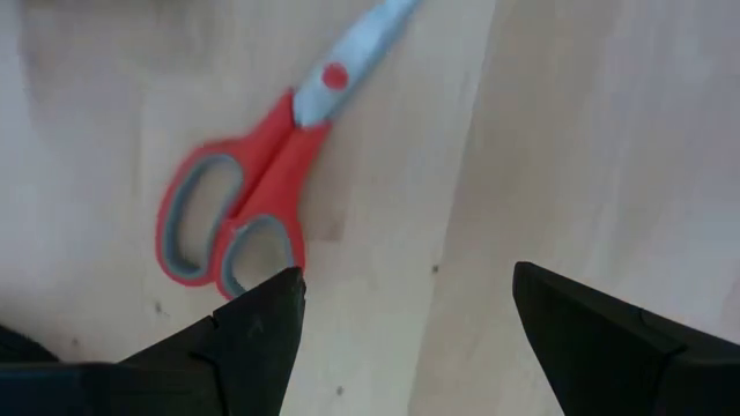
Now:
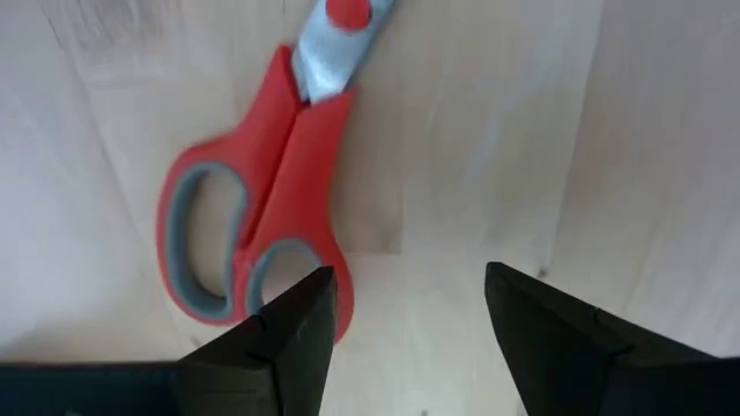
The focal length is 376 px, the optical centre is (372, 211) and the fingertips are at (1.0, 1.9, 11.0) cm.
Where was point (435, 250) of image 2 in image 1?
[368, 242]
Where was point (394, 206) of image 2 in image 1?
[343, 204]
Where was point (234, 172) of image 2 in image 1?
[239, 163]
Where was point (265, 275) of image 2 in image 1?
[241, 244]
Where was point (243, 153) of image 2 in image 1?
[249, 150]
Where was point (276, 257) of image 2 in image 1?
[254, 230]
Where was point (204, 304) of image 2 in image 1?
[181, 265]
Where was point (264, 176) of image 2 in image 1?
[257, 170]
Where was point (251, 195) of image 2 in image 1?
[248, 180]
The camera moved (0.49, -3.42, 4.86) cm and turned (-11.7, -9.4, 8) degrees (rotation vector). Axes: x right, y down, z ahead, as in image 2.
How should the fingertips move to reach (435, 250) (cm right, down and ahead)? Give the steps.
Same point in image 1: (368, 242)
Lens distortion: small
Corrected for the turn = (368, 242) rotated by (11.7, 9.4, -8) degrees = (429, 161)
Shift in y = 161 − 250 = -89 px
Pixels from centre = 161 − 211 = -50 px
Depth = (focal length × move down − pixels from centre × move ahead) ÷ shift = (376 × (-3.42) − (-50) × 4.86) ÷ (-89) = (-1285.92 − (-243)) ÷ (-89) = -1042.92 ÷ (-89) = 11.7 cm
Right of the camera = (x − centre x) × depth ÷ focal length = (435 − 372) × 11.7 ÷ 376 = 2.0 cm
Down from the camera = (y − centre y) × depth ÷ focal length = (250 − 211) × 11.7 ÷ 376 = 1.2 cm
From the fingertips = (right, down, depth) − fingertips = (2.0, 1.2, 11.7) − (1.0, 1.9, 11.0) = (1.0, -0.7, 0.7) cm
Is that point where the fingertips would close? maybe
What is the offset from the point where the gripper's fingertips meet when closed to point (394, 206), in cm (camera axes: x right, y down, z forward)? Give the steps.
Same point in image 1: (343, 204)
Lens distortion: small
Corrected for the turn = (343, 204) rotated by (11.7, 9.4, -8) degrees = (399, 126)
Shift in y = 126 − 206 = -80 px
Pixels from centre = 126 − 211 = -85 px
Depth = (focal length × move down − pixels from centre × move ahead) ÷ shift = (376 × (-3.42) − (-85) × 4.86) ÷ (-80) = (-1285.92 − (-413.1)) ÷ (-80) = -872.82 ÷ (-80) = 10.9 cm
Right of the camera = (x − centre x) × depth ÷ focal length = (394 − 372) × 10.9 ÷ 376 = 0.6 cm
Down from the camera = (y − centre y) × depth ÷ focal length = (206 − 211) × 10.9 ÷ 376 = -0.1 cm
From the fingertips = (right, down, depth) − fingertips = (0.6, -0.1, 10.9) − (1.0, 1.9, 11.0) = (-0.4, -2.0, -0.1) cm
Is that point where the fingertips would close? no
